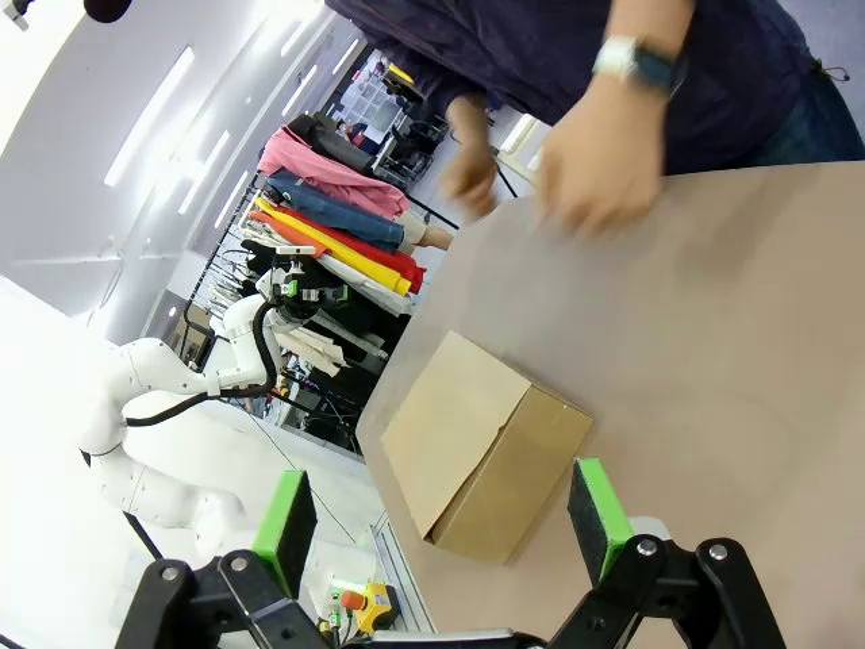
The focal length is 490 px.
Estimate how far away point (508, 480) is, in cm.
43.4
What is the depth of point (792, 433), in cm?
26.2
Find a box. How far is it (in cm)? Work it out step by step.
Position in the image: (479, 442)
Edges: (423, 536), (522, 376)
Size in the image = √((522 - 423)² + (536 - 376)²) = 188 px
True size ≈ 17.8 cm
Distance from the camera = focal length · true size / size in the image = 490 · 17.8 / 188 = 46.4 cm
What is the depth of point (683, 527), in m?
0.309
